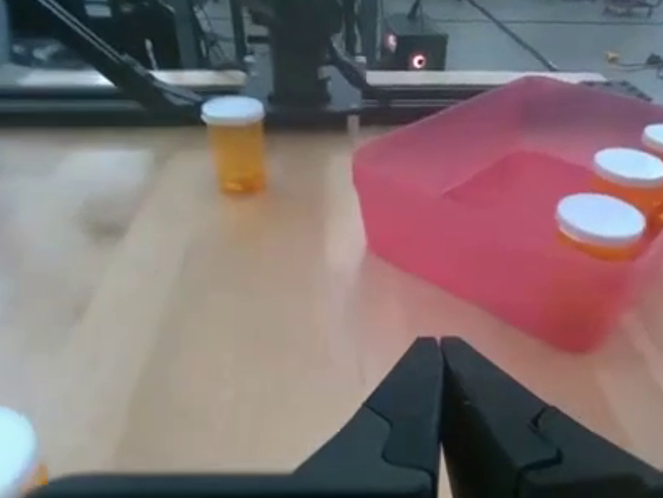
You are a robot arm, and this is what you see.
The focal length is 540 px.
Sanity check: how long is the pill bottle @ 232,113 really? Roughly is fine. Don't use digits.
Seventy-four millimetres.
how wide would u say the pill bottle @ 232,113 is
Roughly is fine. Don't use digits.
Forty-one millimetres.
The pill bottle @ 232,113 — depth? Roughly is fine. Don't use digits.
Four hundred eight millimetres.
